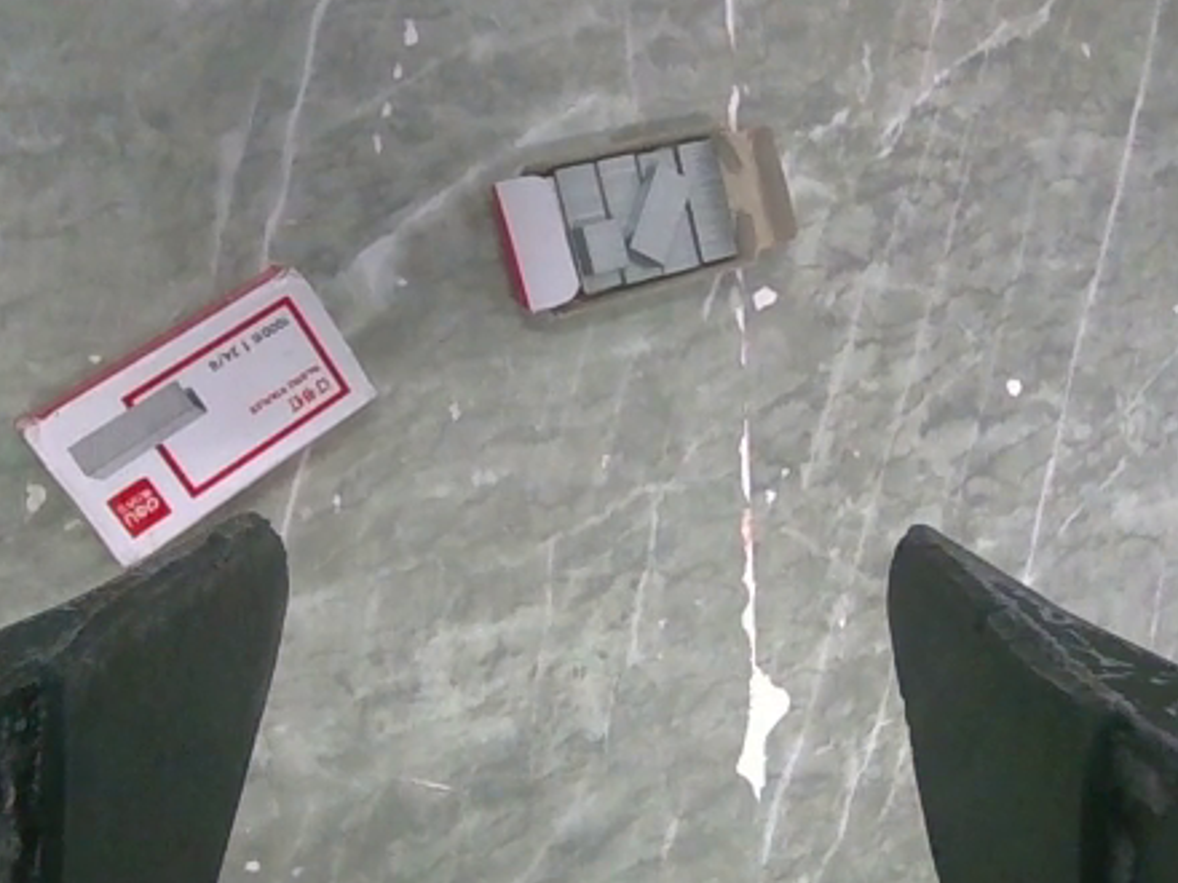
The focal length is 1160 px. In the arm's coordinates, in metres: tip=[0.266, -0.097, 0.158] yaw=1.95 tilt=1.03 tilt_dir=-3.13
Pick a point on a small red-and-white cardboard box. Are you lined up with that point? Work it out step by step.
Small red-and-white cardboard box: pixel (242, 383)
Where the gripper would land, going straight down: (286, 486)
Error right in the image ≈ -0.014 m
Error up in the image ≈ 0.024 m
Image right, in the arm's axes = (cos(yaw), sin(yaw)) = (cos(1.95), sin(1.95)) = (-0.370, 0.929)
Image up, in the arm's axes = (-sin(yaw), cos(yaw)) = (-0.929, -0.370)
Move = error right × image right + error up × image up = -0.014 × (-0.370, 0.929) + 0.024 × (-0.929, -0.370) = (-0.017, -0.022) m
Target = tip + move = (0.266, -0.097) + (-0.017, -0.022) = (0.249, -0.119) m
Length of the move = √((-0.017)² + (-0.022)²) = 0.028 m
Lined up (within 0.02 m)? 0.028 ≥ 0.02, so no
